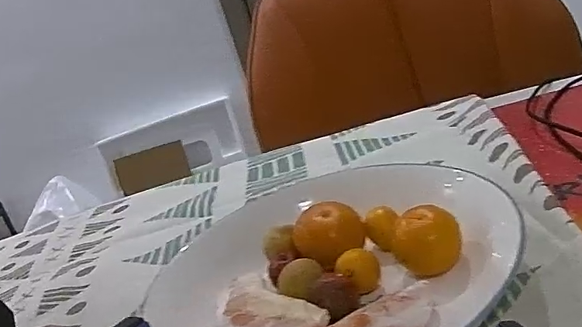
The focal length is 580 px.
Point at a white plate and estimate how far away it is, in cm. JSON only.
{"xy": [178, 310], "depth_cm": 31.2}
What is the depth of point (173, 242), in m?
0.450
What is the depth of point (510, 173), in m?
0.361
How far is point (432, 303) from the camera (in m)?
0.279
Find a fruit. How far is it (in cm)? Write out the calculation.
Position in the image: (428, 232)
Endpoints: (393, 241), (461, 241)
Apparent size = 461 − 393 = 68 px
True size ≈ 3.6 cm
Distance = focal length × true size / apparent size = 580 × 3.6 / 68 = 30.7 cm
